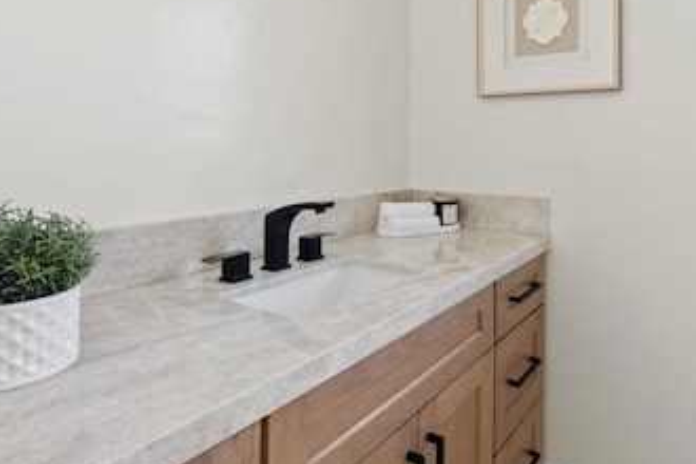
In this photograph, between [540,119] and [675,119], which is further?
[540,119]

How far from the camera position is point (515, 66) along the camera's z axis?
153cm

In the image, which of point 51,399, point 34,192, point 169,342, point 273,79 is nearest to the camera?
point 51,399

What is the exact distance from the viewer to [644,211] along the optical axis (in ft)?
4.34

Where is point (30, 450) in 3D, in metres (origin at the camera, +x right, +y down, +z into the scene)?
(-0.30, 0.21, 0.63)

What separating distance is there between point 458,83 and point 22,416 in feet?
4.93

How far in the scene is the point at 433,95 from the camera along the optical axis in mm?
1817

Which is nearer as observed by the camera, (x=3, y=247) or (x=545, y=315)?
(x=3, y=247)

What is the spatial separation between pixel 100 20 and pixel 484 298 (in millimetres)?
1095

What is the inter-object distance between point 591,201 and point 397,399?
94 centimetres

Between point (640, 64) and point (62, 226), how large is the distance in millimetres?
1464

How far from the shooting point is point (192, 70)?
1.28 m

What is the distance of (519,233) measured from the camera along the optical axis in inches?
63.9

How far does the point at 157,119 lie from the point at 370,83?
753mm

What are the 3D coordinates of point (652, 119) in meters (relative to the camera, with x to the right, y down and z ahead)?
(0.95, -0.34, 1.25)

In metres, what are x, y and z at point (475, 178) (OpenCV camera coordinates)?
(0.50, -0.21, 1.74)

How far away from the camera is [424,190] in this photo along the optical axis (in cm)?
191

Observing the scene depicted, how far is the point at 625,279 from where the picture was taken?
1.40 metres

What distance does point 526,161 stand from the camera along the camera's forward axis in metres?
1.58

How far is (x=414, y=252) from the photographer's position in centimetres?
145

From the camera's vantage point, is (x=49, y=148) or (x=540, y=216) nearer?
(x=49, y=148)

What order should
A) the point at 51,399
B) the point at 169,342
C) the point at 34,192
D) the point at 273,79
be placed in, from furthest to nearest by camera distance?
the point at 273,79 > the point at 34,192 > the point at 169,342 > the point at 51,399

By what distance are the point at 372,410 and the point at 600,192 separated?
3.33 ft
